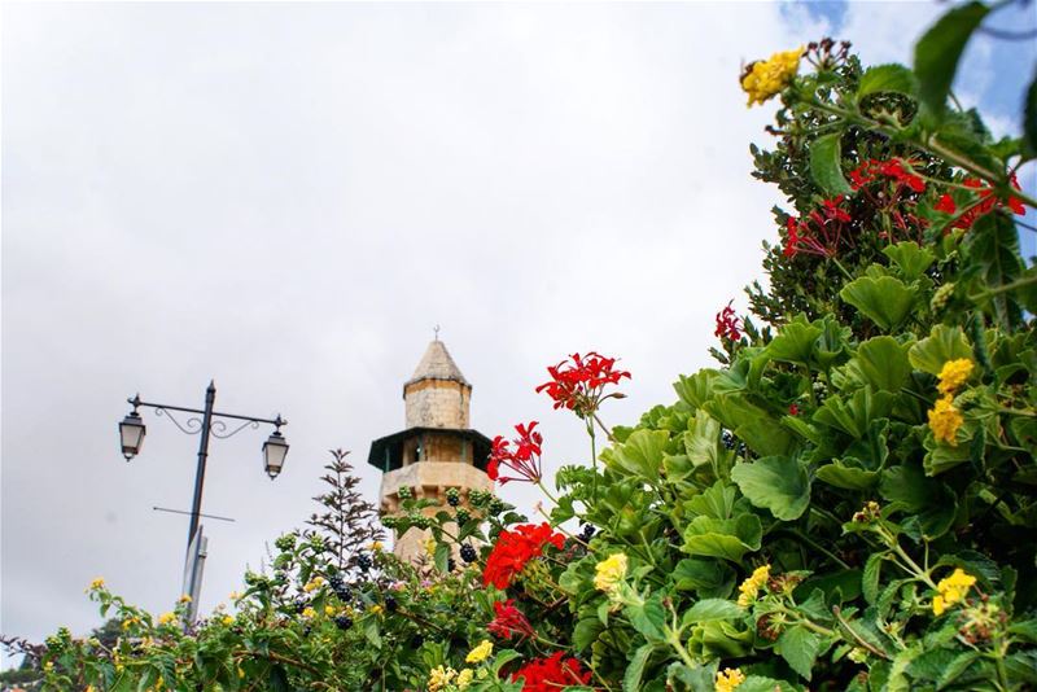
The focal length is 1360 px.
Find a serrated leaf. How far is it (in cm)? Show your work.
Pixel: (774, 485)
Endpoints: (735, 467), (809, 502)
Span in the image = √((809 − 735)² + (502 − 467)²) = 82 px
Physical span ≈ 6.1 cm
Depth = focal length × physical span ÷ span in the image = 1360 × 6.1 ÷ 82 = 101.2 cm
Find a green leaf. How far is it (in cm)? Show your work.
Pixel: (997, 263)
Endpoints: (989, 214), (1009, 328)
Span in the image = √((1009 − 989)² + (328 − 214)²) = 116 px
Physical span ≈ 6.7 cm
Depth = focal length × physical span ÷ span in the image = 1360 × 6.7 ÷ 116 = 78.6 cm
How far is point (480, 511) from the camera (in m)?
1.44
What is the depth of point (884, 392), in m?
0.98
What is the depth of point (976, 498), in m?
0.96
